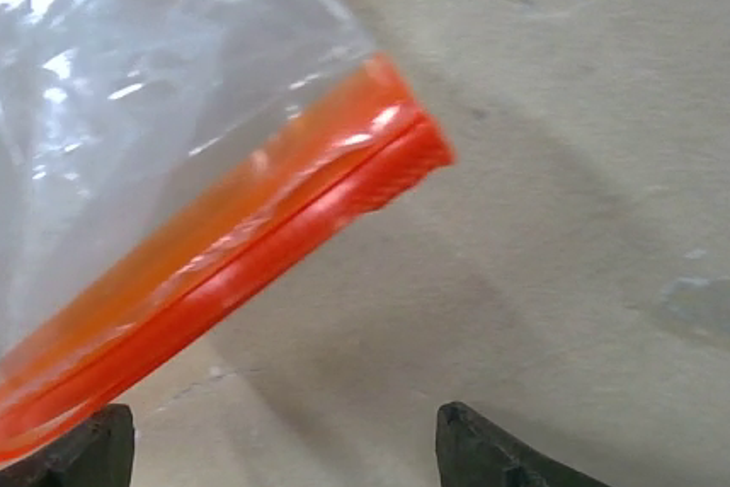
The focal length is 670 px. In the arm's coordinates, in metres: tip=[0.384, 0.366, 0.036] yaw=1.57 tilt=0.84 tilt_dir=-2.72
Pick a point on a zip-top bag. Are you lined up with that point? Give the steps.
Zip-top bag: at (57, 114)
Going straight down, the gripper lands at: (317, 396)
Error right in the image ≈ -0.072 m
Error up in the image ≈ 0.073 m
Image right, in the arm's axes = (cos(yaw), sin(yaw)) = (cos(1.57), sin(1.57)) = (0.001, 1.000)
Image up, in the arm's axes = (-sin(yaw), cos(yaw)) = (-1.000, 0.001)
Move = error right * image right + error up * image up = -0.072 * (0.001, 1.000) + 0.073 * (-1.000, 0.001) = (-0.073, -0.072) m
Target = tip + move = (0.384, 0.366) + (-0.073, -0.072) = (0.311, 0.294) m
Length of the move = sqrt((-0.073)^2 + (-0.072)^2) = 0.103 m
Lined up (within 0.02 m)? 0.103 >= 0.02, so no
